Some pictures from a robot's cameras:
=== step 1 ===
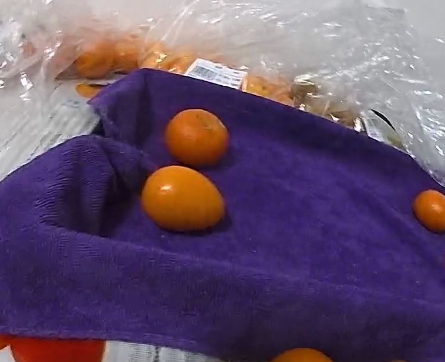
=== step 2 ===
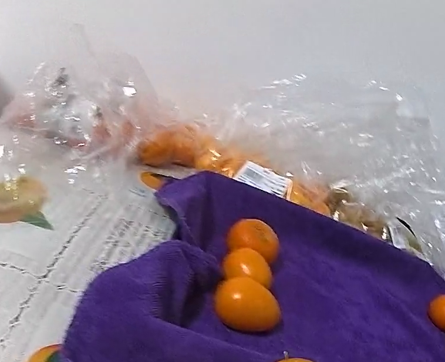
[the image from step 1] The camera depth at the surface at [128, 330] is 13cm.
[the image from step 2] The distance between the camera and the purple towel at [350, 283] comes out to 31cm.
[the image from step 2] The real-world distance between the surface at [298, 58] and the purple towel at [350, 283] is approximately 31cm.
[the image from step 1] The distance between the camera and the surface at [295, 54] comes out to 39cm.
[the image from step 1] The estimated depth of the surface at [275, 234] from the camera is 21cm.
